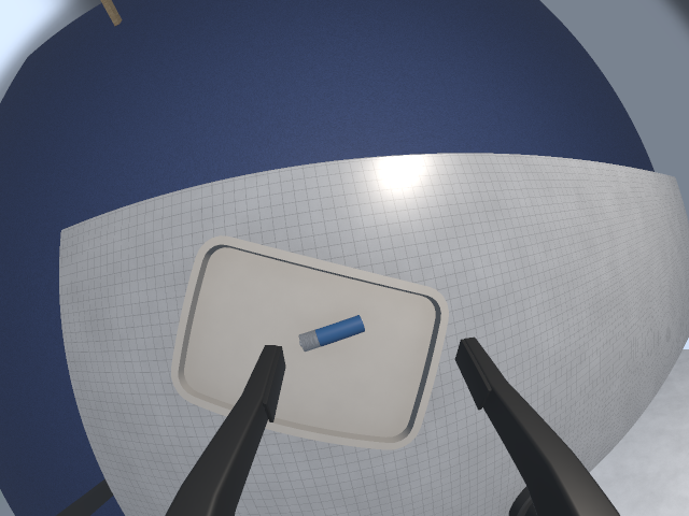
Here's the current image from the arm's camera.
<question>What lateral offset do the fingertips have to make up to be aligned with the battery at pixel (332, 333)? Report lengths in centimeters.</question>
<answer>Left by 1.9 cm.</answer>
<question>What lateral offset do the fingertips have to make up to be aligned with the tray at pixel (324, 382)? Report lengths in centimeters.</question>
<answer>Left by 2.6 cm.</answer>
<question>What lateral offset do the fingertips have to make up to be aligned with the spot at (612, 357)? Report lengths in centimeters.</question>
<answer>Right by 38.9 cm.</answer>
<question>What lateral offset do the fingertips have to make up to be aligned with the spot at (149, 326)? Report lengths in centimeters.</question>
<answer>Left by 18.8 cm.</answer>
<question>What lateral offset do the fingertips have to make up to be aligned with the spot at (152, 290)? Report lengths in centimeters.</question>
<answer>Left by 18.5 cm.</answer>
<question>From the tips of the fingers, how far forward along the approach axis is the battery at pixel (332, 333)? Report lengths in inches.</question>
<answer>3.6 in.</answer>
